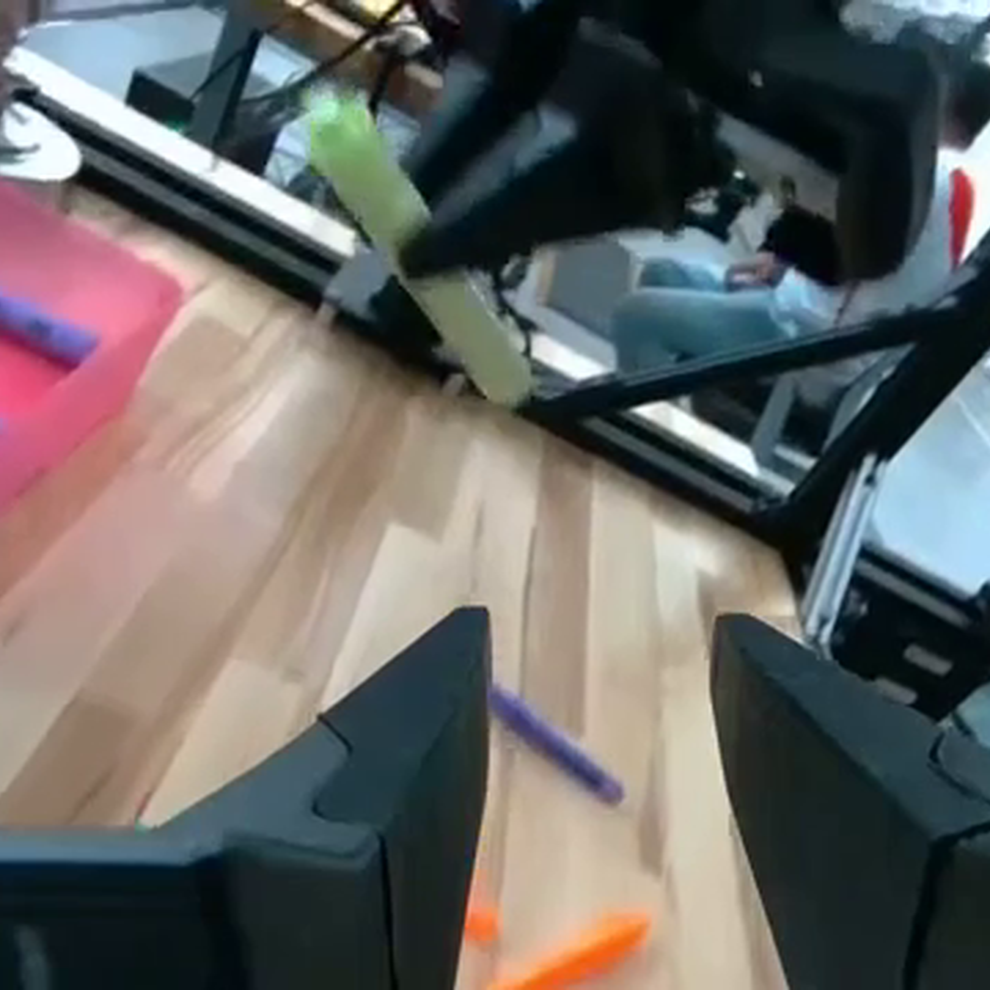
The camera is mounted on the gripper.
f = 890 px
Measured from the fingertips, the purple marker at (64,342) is 450 mm away.
